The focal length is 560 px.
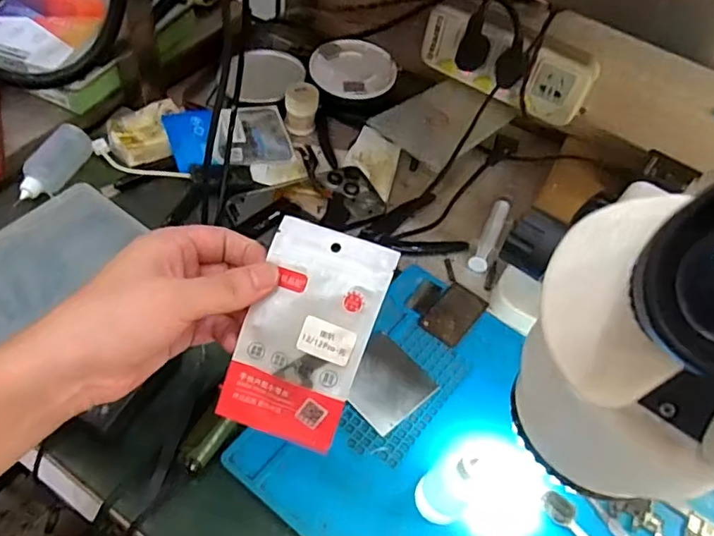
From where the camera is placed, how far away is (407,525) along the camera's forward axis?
1.223ft

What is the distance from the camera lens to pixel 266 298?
0.305 meters

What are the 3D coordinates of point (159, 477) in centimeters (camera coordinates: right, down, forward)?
(-13.6, 14.4, 35.9)

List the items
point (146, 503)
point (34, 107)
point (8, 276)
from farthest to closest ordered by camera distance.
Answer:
point (34, 107) > point (8, 276) > point (146, 503)

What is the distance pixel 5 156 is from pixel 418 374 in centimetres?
40.2

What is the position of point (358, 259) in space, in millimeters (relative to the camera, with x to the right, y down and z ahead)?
(0, -3, 306)

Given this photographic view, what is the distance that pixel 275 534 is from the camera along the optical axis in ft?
1.153

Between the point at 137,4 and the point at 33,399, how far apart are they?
15.50 inches

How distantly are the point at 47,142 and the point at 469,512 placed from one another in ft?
1.560

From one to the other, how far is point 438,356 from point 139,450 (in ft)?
0.799

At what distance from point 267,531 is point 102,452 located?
0.430 feet

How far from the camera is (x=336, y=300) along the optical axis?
30.1cm

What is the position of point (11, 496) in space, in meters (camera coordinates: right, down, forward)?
(-0.568, 0.376, 0.838)

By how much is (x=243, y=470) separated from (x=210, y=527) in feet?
0.142

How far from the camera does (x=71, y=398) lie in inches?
10.36

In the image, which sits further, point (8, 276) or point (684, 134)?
point (684, 134)

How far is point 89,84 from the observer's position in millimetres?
529

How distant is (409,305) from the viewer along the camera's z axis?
483 mm

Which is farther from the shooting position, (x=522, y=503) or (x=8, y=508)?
(x=8, y=508)

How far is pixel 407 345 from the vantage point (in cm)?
46.1

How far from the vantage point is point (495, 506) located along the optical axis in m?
0.384

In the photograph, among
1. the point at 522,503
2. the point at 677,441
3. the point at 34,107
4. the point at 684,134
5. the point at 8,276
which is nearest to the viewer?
the point at 677,441

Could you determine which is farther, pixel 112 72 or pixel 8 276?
pixel 112 72
